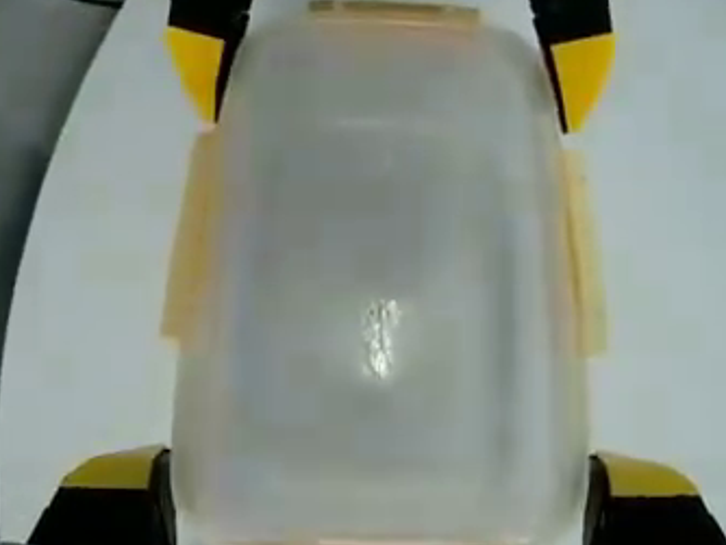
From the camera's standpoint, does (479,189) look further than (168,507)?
Yes

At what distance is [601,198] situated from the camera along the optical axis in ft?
0.673

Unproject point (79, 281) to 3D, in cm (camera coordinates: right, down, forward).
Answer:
(-13.7, 0.5, 19.3)

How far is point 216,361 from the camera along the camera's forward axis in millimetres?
112

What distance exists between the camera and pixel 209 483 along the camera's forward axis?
0.337ft

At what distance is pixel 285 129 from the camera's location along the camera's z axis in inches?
5.10

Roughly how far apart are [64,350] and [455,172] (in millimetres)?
189

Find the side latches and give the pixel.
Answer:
(190, 239)

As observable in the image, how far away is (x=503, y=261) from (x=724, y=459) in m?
0.180

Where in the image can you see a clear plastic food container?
[383,315]

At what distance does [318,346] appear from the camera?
11.3cm

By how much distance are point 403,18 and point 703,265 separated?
0.194 m

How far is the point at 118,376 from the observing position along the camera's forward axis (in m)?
0.180

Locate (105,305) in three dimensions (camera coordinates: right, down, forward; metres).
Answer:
(-0.119, 0.016, 0.190)

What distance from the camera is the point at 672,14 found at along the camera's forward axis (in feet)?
0.836

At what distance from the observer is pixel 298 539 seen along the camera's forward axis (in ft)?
0.320

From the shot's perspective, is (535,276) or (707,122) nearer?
(535,276)

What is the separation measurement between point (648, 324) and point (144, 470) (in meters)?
0.209

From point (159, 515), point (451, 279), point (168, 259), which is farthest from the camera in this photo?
point (168, 259)
